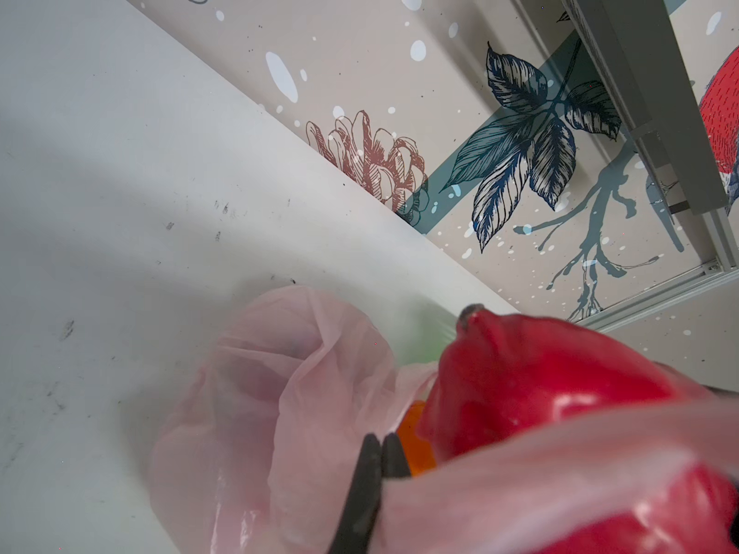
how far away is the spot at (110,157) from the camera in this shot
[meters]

About 0.274 meters

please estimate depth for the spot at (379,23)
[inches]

About 16.2 inches

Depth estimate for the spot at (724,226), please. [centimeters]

About 57.6 centimeters

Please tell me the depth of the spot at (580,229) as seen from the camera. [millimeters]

About 658 millimeters

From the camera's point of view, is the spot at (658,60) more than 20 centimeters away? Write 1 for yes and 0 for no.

1

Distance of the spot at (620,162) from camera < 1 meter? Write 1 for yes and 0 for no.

1

